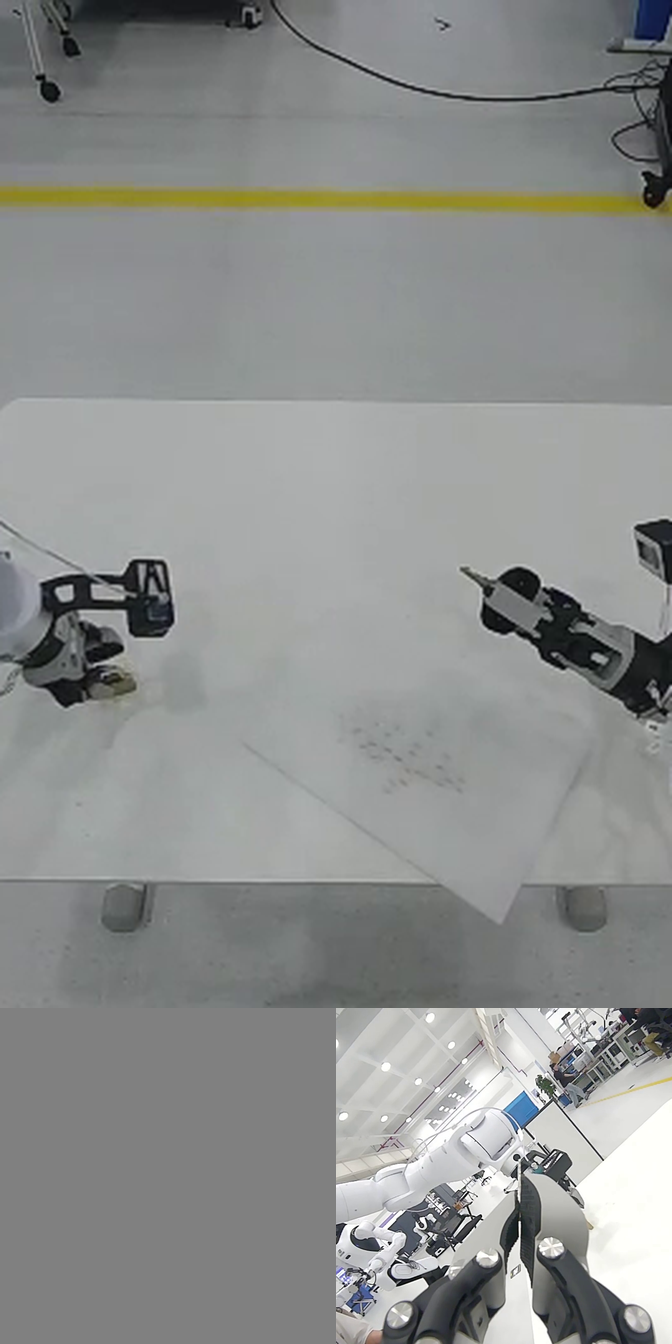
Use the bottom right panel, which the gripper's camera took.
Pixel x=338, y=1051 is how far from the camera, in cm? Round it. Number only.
374
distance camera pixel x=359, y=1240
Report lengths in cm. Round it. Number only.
181
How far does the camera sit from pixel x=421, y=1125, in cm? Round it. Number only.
658
